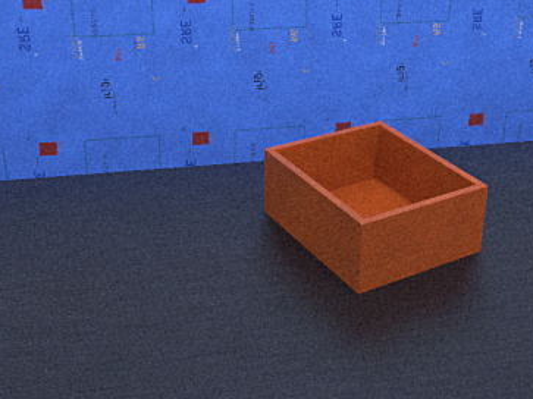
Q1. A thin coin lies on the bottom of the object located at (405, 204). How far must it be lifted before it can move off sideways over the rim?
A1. 65 mm

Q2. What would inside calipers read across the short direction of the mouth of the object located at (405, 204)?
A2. 130 mm

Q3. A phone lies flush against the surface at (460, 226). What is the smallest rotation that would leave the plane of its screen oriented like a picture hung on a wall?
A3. 0°

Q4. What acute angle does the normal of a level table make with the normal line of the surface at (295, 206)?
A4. 90°

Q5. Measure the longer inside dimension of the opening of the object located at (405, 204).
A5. 159 mm

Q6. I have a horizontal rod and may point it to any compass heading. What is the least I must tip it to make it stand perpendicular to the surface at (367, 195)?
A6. 90°

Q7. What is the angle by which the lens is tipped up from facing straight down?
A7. 61°

